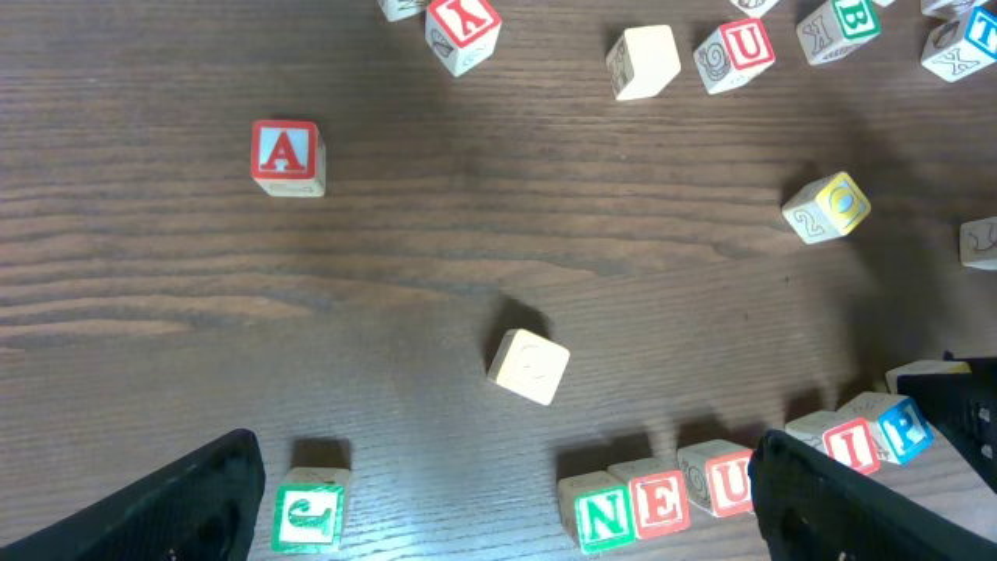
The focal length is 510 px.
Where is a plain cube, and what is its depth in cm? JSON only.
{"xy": [642, 61], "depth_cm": 28.8}
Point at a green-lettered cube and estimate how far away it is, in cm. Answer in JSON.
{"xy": [594, 496], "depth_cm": 25.1}
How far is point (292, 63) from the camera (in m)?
0.282
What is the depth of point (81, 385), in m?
0.246
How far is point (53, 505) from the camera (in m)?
0.238
